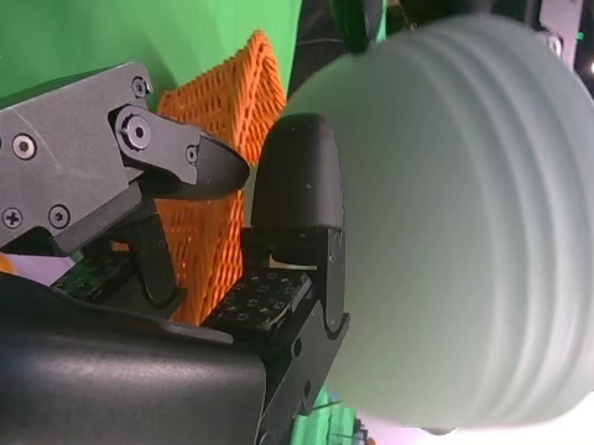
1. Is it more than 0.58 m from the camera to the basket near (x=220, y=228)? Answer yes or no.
no
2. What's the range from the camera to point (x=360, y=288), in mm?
163 mm
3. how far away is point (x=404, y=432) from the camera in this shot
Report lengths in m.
1.837 m
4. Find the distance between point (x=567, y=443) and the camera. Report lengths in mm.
1738 mm
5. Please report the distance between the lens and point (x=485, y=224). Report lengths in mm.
144 mm
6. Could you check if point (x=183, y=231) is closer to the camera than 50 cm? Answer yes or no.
yes
